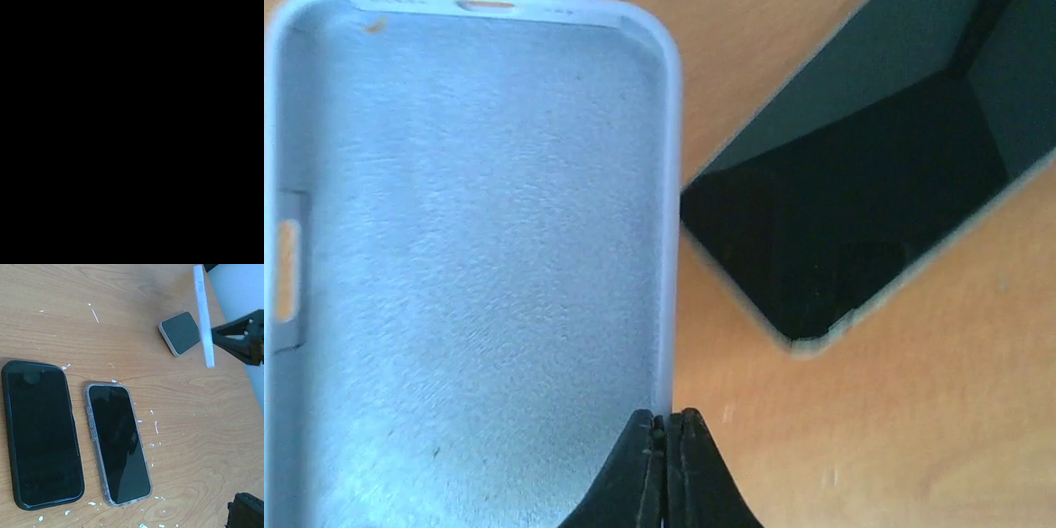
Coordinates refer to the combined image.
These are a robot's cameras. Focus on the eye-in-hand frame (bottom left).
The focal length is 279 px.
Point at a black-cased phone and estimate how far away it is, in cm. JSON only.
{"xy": [43, 433], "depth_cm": 28.6}
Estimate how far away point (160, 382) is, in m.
0.46
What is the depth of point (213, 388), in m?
0.57
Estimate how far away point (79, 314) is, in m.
0.39
